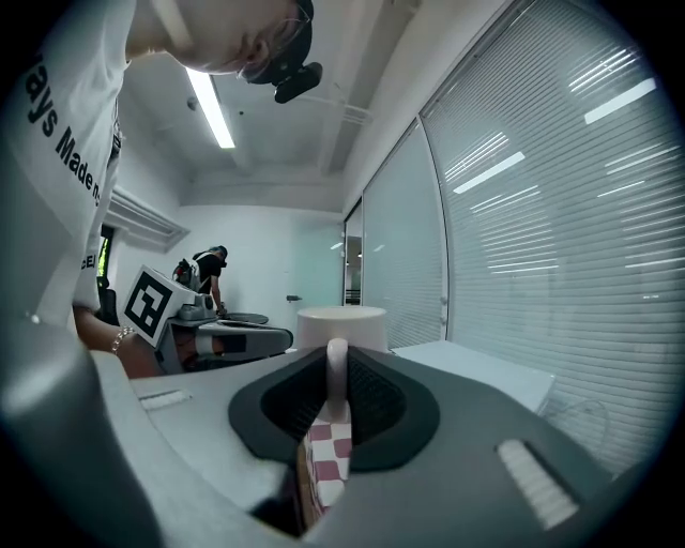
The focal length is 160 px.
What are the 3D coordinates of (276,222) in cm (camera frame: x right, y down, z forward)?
(-116.8, -86.0, 276.6)

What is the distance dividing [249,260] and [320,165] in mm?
2290

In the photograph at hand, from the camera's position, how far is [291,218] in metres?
2.830

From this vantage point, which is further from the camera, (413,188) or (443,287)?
(413,188)

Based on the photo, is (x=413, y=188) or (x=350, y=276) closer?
(x=413, y=188)

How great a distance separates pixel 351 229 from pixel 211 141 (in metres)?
3.086

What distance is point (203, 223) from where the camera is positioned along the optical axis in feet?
8.069

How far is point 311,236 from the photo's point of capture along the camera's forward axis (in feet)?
9.436

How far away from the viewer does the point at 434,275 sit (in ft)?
2.597

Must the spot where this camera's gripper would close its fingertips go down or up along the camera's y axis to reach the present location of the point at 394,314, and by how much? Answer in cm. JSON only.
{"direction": "down", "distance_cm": 28.3}

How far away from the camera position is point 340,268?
9.574 ft

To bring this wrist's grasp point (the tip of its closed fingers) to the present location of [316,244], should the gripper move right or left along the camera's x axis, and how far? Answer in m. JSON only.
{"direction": "left", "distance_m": 0.437}

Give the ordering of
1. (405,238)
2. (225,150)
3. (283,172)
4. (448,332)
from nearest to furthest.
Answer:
(448,332) → (405,238) → (225,150) → (283,172)

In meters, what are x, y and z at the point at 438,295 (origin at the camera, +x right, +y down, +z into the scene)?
(0.499, 0.137, 0.749)

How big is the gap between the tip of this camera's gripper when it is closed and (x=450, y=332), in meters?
0.786

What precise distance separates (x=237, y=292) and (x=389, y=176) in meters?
2.803

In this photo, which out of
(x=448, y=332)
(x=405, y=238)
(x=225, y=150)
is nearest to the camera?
(x=448, y=332)

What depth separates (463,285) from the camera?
2.010 ft

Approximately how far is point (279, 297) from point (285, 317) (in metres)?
0.360

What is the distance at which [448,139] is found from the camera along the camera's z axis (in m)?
0.645

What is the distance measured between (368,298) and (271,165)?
3209 mm

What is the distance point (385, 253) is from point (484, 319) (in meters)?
0.947

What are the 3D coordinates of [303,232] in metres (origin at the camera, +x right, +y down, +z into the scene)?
(-0.679, -0.662, 2.847)

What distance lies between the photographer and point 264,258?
265.4 cm

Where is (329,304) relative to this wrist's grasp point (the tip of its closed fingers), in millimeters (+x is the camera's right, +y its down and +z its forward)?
(-201, 568, 2690)

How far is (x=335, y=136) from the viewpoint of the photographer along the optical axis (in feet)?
7.007

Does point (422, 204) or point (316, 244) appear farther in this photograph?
point (316, 244)
